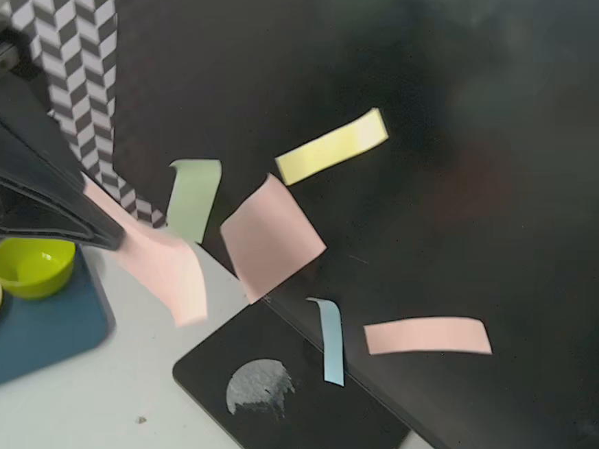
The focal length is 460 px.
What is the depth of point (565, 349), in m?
0.231
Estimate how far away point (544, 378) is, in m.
0.241
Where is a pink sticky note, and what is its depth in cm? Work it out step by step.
Location: (274, 243)
Endpoints: (239, 206), (290, 275)
Span in the image = √((290 - 239)² + (275 - 206)²) = 86 px
Physical span ≈ 6.9 cm
Distance = focal length · physical span / span in the image = 460 · 6.9 / 86 = 36.9 cm
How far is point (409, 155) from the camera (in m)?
0.271
